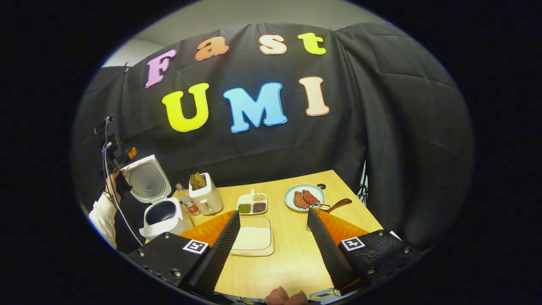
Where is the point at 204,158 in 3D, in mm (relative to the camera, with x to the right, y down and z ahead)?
(-433, 24, 805)

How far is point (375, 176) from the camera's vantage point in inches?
28.03

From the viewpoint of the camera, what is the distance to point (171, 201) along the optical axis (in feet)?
1.561

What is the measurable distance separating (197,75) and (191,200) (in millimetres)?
805

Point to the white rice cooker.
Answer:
(160,214)

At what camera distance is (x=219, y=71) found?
0.621 m

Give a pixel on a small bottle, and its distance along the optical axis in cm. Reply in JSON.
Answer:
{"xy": [188, 204], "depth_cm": 53.1}

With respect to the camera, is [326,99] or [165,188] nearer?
[165,188]

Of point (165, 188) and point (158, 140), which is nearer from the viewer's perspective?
point (165, 188)

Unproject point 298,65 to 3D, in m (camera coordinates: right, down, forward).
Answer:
(0.171, -0.648, 0.678)

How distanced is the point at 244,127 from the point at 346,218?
0.768 m

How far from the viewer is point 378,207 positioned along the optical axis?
0.670 meters

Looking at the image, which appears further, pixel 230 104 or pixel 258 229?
pixel 230 104

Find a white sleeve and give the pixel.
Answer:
(102, 215)

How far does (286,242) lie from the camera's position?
0.424 m

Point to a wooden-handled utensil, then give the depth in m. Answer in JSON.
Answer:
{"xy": [335, 206], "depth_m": 0.393}

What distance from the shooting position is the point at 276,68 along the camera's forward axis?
0.673m

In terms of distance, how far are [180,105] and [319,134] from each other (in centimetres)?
91.3

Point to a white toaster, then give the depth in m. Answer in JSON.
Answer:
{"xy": [206, 198], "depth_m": 0.543}

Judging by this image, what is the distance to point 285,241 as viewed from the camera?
16.93 inches

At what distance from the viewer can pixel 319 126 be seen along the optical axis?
33.17 inches

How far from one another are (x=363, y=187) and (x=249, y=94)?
3.833 feet
